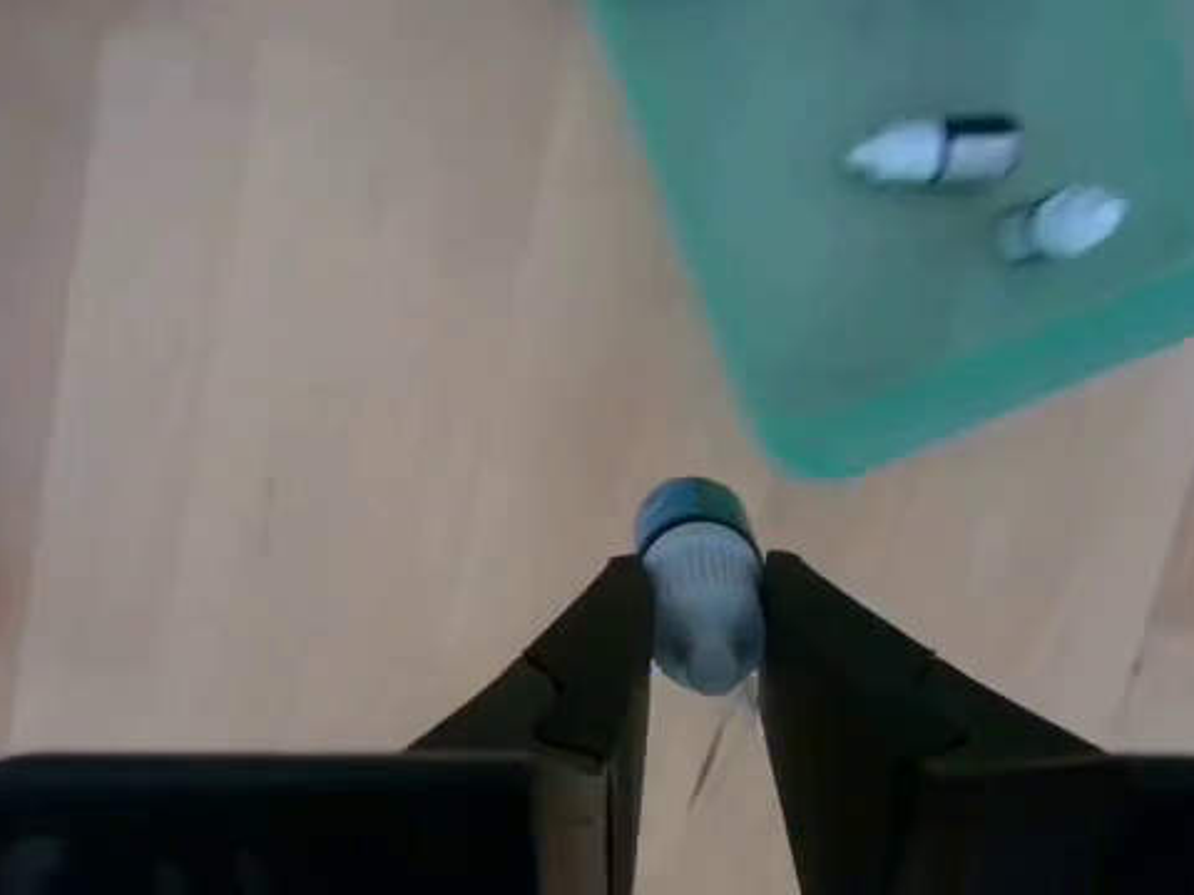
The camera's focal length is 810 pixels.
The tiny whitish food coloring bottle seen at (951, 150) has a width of 19 mm.
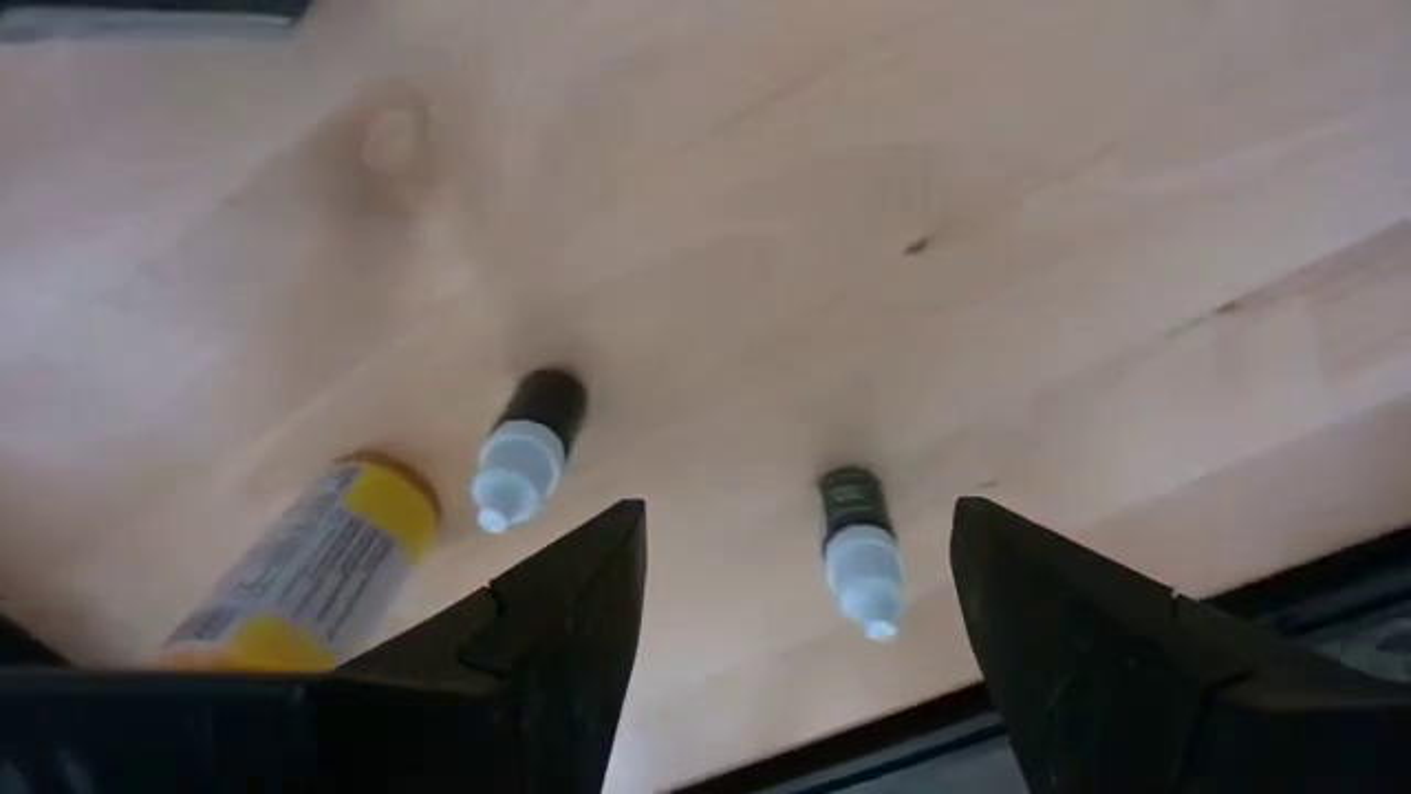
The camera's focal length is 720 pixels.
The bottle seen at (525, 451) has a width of 18 mm.
